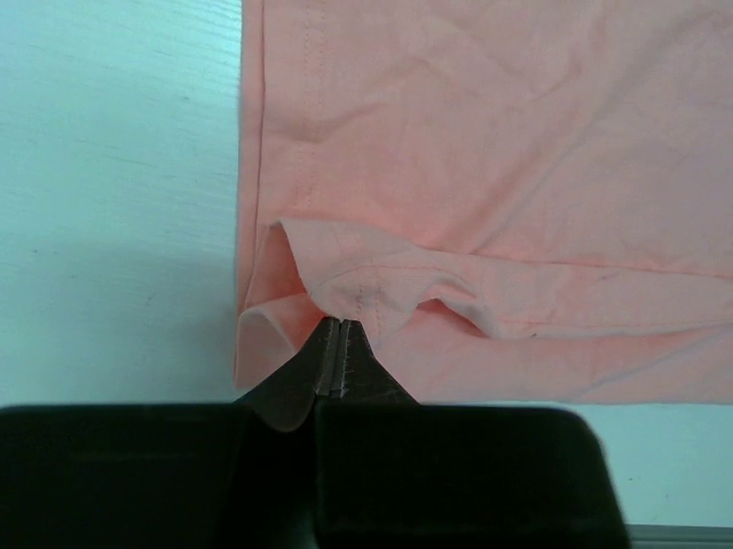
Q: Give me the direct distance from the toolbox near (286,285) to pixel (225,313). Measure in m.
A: I don't see the toolbox anywhere in the frame.
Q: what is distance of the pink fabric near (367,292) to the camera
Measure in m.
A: 0.208 m
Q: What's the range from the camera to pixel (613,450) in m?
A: 0.292 m
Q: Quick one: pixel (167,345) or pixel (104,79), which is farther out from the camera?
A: Pixel (167,345)
